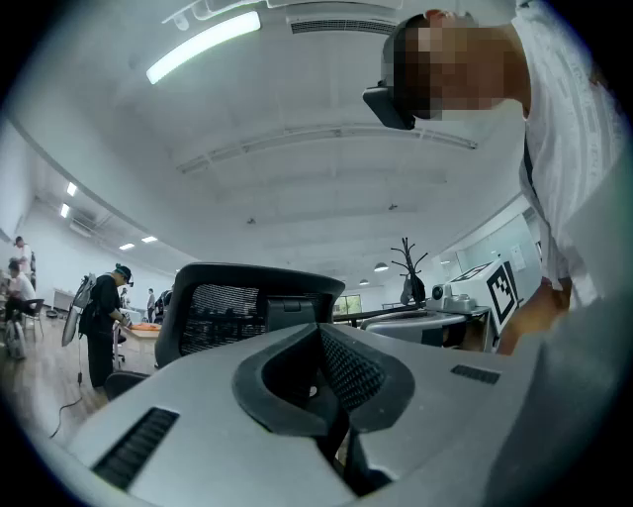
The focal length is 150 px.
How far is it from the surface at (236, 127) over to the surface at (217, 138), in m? Approx. 0.5 m
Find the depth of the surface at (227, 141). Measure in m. Approx. 2.4 m
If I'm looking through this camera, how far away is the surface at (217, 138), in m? Approx. 2.3 m
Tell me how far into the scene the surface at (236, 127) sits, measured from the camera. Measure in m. Approx. 2.2 m
